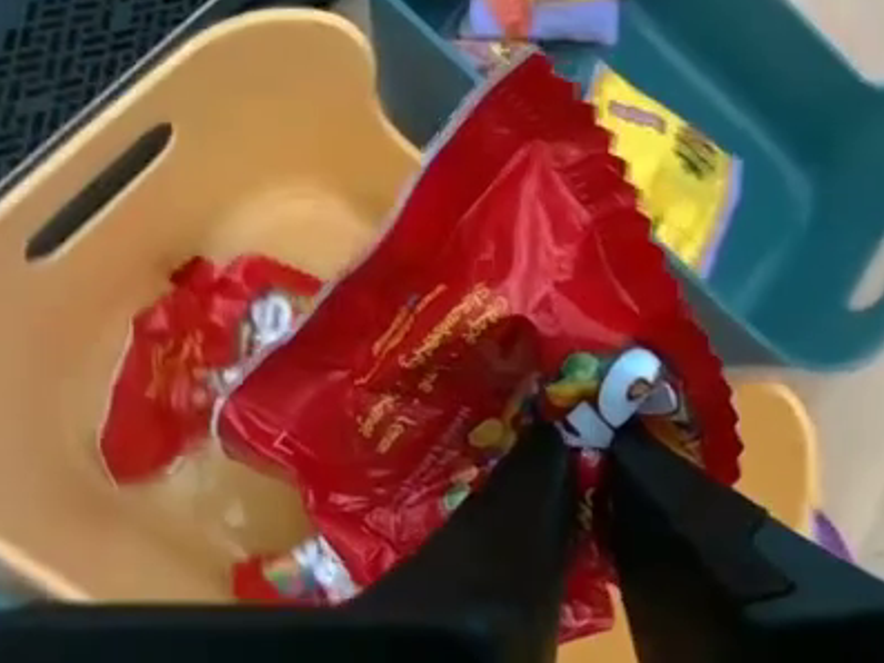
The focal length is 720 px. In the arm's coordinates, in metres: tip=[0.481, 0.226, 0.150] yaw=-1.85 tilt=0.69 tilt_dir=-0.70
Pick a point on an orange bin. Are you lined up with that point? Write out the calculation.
Orange bin: at (14, 299)
Spot straight below the gripper: (427, 499)
Gap right in the picture ≈ -0.109 m
Gap up in the picture ≈ 0.042 m
Picture right, in the arm's axes = (cos(yaw), sin(yaw)) = (cos(-1.85), sin(-1.85)) = (-0.276, -0.961)
Picture up, in the arm's axes = (-sin(yaw), cos(yaw)) = (0.961, -0.276)
Move = gap right · picture right + gap up · picture up = -0.109 · (-0.276, -0.961) + 0.042 · (0.961, -0.276) = (0.070, 0.093) m
Goal = tip + move = (0.481, 0.226) + (0.070, 0.093) = (0.551, 0.319) m
Distance to move = √(0.070² + 0.093²) = 0.116 m
Lined up (within 0.02 m)? 0.116 ≥ 0.02, so no
